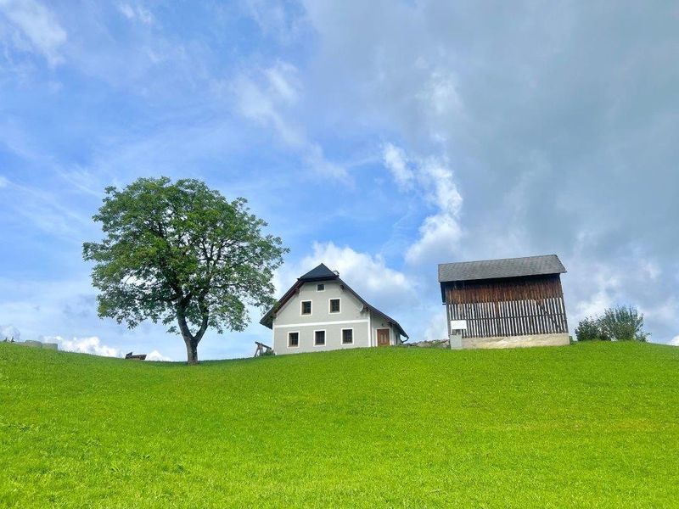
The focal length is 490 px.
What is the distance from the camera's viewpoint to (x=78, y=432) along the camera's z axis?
16344 millimetres

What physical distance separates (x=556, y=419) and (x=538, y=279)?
24199mm

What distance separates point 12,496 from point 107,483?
2.20 m

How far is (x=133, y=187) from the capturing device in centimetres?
4262

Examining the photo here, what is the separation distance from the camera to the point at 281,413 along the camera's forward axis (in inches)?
863

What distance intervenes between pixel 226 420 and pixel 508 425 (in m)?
11.7

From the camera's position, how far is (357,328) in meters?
48.2

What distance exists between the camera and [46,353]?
35250 millimetres

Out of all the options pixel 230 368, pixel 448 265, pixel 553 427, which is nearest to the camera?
pixel 553 427

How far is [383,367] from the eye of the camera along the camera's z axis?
104ft

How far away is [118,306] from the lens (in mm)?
42531

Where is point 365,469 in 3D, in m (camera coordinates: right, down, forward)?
(0.79, 6.55, 14.88)

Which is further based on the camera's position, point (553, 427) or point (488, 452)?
point (553, 427)

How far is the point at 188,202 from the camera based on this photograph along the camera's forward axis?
143ft

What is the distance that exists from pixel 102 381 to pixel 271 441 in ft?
44.7

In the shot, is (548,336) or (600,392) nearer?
(600,392)

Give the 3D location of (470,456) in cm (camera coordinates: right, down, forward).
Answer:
(432, 666, 1609)

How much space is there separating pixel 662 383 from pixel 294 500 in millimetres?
22515

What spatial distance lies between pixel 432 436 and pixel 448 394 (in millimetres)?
6747

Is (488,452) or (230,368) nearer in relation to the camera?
(488,452)

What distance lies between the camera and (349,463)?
15.6 m

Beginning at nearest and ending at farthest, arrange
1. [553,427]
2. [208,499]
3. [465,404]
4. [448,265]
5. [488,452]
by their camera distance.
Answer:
[208,499] < [488,452] < [553,427] < [465,404] < [448,265]

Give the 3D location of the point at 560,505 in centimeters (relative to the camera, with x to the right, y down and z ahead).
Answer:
(523, 593, 1156)
